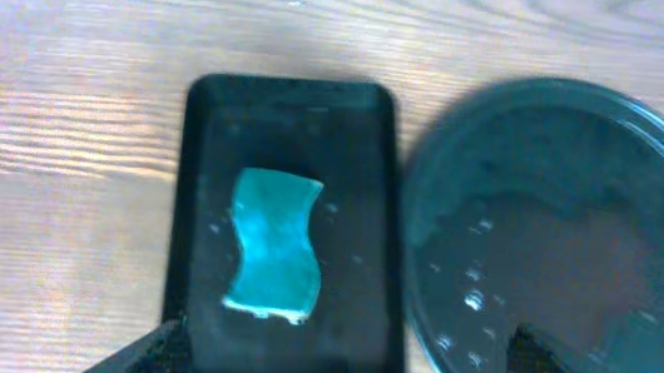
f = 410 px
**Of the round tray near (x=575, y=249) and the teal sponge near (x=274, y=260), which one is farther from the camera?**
the round tray

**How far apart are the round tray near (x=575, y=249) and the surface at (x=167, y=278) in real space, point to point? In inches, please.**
14.4 inches

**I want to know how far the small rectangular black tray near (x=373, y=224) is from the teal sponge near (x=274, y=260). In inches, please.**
3.9 inches

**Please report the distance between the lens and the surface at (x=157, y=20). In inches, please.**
16.7 inches

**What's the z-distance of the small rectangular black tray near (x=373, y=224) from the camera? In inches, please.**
14.7 inches

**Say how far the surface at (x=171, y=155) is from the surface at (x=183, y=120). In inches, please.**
1.7 inches

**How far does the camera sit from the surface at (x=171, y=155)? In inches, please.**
15.0 inches

